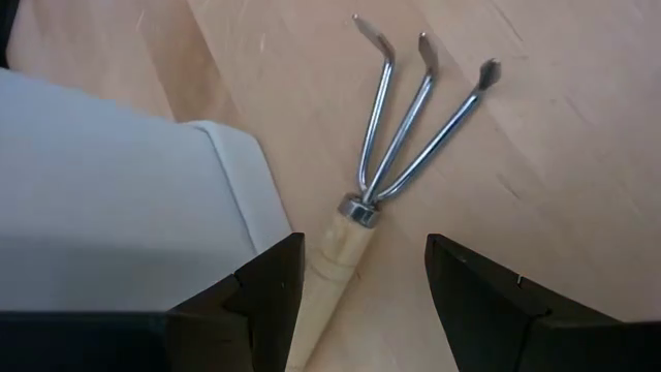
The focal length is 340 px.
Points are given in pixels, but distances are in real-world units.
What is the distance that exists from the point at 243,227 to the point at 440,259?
0.07 m

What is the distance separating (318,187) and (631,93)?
0.341 feet

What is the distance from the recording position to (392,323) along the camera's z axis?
12.7cm

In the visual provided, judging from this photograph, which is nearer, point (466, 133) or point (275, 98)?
point (466, 133)

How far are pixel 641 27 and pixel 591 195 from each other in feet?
0.14

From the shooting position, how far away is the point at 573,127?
0.09m

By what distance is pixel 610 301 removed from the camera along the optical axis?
0.09m

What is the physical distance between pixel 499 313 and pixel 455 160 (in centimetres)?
5.6

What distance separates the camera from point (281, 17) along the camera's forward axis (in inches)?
5.87

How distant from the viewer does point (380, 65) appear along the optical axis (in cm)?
12.4

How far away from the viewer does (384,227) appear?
0.13 meters

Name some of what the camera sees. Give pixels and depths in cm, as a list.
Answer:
- wooden handle (331, 257): 12.2 cm
- white pot (123, 207): 9.7 cm
- hand fork (358, 211): 11.9 cm

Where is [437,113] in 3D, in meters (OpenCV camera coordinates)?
(0.035, -0.026, 0.113)

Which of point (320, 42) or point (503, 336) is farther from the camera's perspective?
point (320, 42)

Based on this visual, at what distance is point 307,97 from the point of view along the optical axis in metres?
0.14

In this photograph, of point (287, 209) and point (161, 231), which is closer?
point (161, 231)

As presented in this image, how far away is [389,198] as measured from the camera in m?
0.12

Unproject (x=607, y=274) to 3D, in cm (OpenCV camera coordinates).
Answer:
(7.5, 2.3, 9.0)
